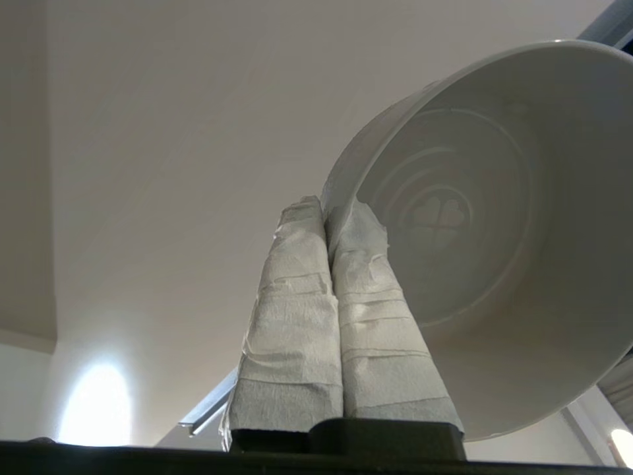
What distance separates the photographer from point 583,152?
0.519ft

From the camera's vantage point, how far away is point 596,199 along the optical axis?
0.543 ft

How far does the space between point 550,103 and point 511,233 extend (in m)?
0.05

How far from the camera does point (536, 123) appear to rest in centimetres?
15.6

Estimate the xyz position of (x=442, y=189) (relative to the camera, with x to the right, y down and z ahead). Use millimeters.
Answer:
(47, -18, 165)

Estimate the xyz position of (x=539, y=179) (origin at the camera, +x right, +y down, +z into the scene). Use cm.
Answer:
(8.5, -2.2, 16.9)

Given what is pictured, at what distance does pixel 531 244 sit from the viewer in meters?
0.18

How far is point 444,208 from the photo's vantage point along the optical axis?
6.59 inches

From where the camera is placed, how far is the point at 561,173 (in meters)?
0.17

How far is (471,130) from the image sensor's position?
0.516 feet

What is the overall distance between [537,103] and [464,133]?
0.079ft

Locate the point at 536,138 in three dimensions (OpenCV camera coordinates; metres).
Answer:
(0.079, -0.036, 0.160)

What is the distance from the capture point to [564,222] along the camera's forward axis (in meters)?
0.17

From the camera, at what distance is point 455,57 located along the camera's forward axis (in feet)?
1.18
